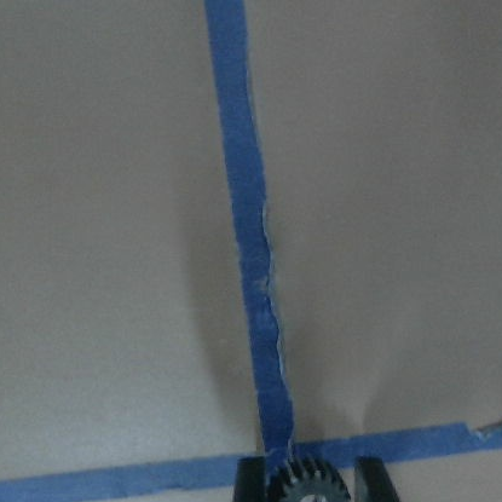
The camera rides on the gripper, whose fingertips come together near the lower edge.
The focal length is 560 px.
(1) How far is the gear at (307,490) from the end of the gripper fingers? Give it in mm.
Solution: 11
